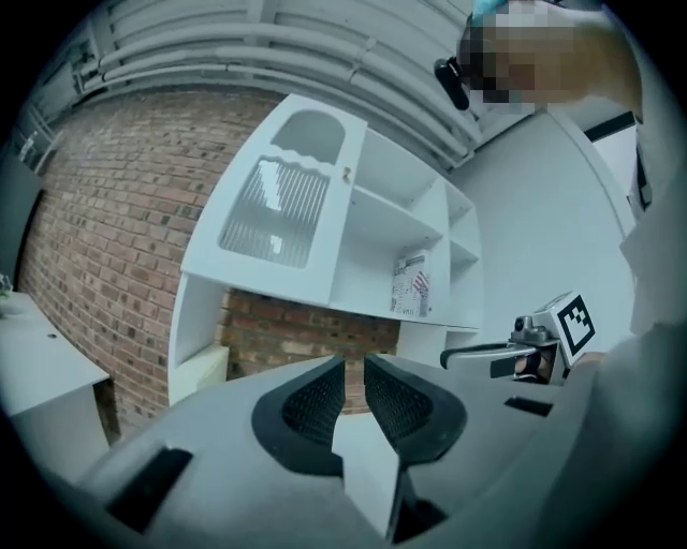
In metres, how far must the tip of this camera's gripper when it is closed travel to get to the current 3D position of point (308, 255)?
0.24

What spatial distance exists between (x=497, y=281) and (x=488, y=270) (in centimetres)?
9.1

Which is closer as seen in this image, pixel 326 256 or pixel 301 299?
pixel 301 299

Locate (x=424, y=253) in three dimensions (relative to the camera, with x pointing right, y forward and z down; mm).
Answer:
(282, 563, -75)

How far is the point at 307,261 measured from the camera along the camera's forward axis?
12.39 inches

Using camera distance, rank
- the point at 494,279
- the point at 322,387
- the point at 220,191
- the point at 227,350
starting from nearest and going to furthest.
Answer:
1. the point at 322,387
2. the point at 220,191
3. the point at 227,350
4. the point at 494,279

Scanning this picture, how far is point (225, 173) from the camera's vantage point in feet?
0.88

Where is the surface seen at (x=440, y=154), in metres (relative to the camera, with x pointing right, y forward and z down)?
(0.715, 0.984, -0.920)

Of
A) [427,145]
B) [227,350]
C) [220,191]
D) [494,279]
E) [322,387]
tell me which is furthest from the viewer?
[427,145]

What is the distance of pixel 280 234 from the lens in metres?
0.31

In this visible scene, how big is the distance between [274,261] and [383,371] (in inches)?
10.87

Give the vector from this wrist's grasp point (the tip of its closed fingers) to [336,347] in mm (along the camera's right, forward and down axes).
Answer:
(-54, 512, 248)

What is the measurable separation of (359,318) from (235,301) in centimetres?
48.8

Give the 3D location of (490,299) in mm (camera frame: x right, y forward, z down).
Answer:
(856, 789, 157)

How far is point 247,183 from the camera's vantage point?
288mm

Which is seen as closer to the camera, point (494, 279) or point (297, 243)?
point (297, 243)

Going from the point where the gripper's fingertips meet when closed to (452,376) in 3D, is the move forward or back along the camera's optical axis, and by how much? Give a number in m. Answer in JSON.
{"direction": "back", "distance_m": 0.047}

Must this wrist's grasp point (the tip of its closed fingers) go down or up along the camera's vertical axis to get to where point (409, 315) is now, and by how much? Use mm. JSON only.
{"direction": "down", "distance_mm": 60}

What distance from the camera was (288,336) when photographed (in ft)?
1.83

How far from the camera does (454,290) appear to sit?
0.71 m

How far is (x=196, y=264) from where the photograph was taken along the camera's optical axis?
0.757 ft

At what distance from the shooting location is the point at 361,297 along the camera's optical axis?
63.0 centimetres

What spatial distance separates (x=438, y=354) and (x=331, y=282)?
43.2cm

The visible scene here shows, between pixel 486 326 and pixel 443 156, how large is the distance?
1.25 meters

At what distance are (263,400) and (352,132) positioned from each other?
0.63 metres

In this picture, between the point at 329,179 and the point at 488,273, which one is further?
the point at 488,273

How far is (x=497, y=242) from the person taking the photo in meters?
0.80
